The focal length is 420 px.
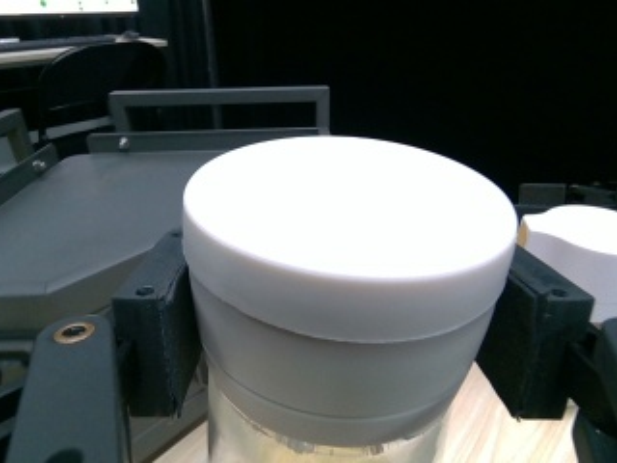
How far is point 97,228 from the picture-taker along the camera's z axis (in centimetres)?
27.3

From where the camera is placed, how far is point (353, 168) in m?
0.08

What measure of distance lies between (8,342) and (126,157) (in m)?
0.24

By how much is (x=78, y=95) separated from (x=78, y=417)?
1.51m

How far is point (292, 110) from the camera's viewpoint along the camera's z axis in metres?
1.58

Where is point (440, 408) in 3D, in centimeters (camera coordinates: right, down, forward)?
(2.1, 2.9, 6.9)

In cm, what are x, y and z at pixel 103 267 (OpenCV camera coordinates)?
(-9.6, 1.7, 19.2)

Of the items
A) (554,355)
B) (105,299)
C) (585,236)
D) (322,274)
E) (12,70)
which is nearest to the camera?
(322,274)

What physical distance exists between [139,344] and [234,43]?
1562mm

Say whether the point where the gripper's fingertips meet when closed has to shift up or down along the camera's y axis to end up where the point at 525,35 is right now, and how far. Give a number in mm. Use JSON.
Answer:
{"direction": "up", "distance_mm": 404}

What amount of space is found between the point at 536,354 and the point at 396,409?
0.091 feet

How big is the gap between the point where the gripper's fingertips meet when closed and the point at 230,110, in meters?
1.56

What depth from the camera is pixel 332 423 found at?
2.46 inches

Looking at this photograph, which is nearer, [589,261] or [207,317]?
[207,317]

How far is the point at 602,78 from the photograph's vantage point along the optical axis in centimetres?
79.5

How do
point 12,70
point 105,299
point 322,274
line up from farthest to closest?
point 12,70 > point 105,299 > point 322,274

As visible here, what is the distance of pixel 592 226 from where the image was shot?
258 millimetres

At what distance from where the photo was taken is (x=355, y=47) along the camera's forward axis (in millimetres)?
1147

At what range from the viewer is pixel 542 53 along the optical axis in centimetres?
84.8

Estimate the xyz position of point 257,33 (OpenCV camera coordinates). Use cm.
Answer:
(-16.9, -65.1, 137.2)

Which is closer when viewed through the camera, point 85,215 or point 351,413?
point 351,413

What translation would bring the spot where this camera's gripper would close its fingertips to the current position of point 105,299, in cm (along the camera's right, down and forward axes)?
(-10.1, 2.5, 8.0)

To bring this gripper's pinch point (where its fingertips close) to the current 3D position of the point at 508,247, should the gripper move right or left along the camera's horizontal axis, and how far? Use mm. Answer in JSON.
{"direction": "right", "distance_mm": 23}

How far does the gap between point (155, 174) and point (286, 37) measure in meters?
1.11

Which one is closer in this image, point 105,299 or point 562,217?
point 105,299

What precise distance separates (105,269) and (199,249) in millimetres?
154

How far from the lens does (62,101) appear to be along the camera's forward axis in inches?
49.94
